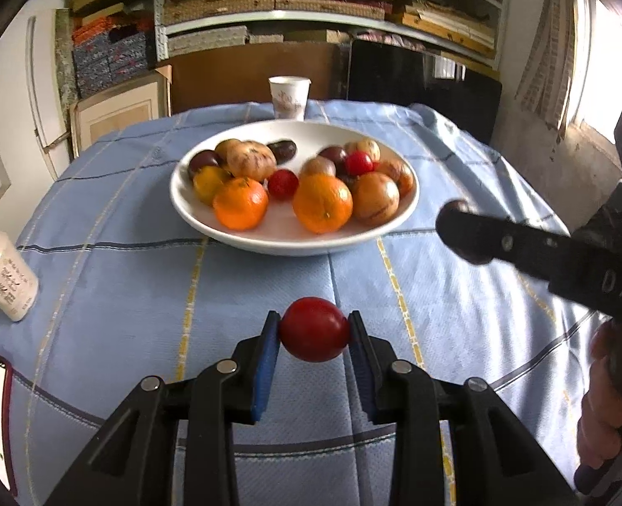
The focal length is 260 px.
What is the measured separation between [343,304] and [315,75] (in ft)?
4.051

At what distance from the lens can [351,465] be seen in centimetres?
10.5

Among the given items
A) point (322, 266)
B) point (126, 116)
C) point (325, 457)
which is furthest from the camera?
point (126, 116)

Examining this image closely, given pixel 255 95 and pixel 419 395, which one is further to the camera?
pixel 255 95

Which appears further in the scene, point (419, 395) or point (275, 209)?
point (275, 209)

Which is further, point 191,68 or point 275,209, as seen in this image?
point 191,68

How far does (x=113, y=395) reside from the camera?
0.377ft

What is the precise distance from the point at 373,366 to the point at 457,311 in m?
0.141

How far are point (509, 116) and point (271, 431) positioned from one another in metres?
1.770

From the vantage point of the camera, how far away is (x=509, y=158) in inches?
44.83

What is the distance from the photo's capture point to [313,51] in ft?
3.093

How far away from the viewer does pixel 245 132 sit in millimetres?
312

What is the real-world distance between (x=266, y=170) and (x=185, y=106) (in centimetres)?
116.9

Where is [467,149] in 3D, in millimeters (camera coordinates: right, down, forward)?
(311, -208, 411)

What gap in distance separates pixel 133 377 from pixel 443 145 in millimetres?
520

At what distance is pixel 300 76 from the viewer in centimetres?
102.2

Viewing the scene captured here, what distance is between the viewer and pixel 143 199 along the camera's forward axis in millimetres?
256

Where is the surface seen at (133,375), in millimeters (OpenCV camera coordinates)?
(-121, 83, 129)

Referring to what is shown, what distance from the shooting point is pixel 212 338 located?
0.156m

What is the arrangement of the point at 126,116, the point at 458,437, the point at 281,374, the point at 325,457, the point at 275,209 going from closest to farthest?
the point at 458,437 < the point at 325,457 < the point at 281,374 < the point at 275,209 < the point at 126,116

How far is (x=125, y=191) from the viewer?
267 mm

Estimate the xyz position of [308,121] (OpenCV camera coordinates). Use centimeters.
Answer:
(-0.4, -19.0, 33.5)

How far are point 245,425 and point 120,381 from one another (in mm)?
94
